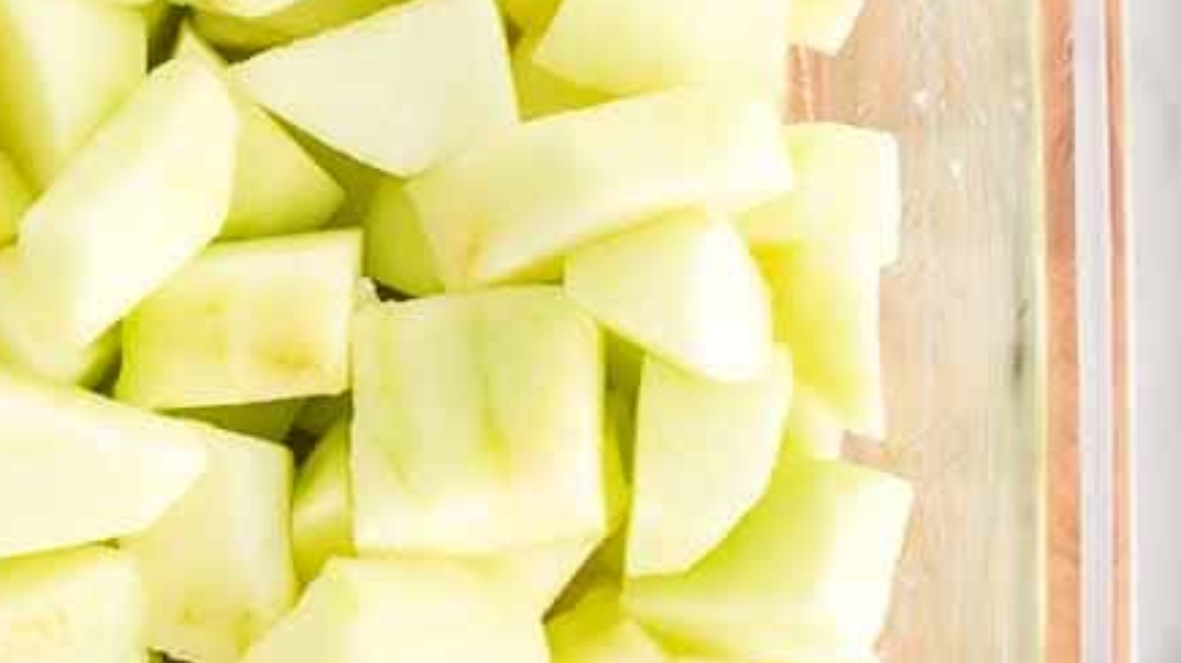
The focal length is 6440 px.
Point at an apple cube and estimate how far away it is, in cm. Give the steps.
Location: (598, 177)
Opposite edges: (427, 226), (777, 129)
Size in the image = √((777 - 427)² + (226 - 129)²) = 363 px
Real size ≈ 3.5 cm
Distance from the camera = focal length · real size / size in the image = 6440 · 3.5 / 363 = 62.1 cm
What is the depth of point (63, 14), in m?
0.628
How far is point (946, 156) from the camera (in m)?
0.662
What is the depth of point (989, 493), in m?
0.654
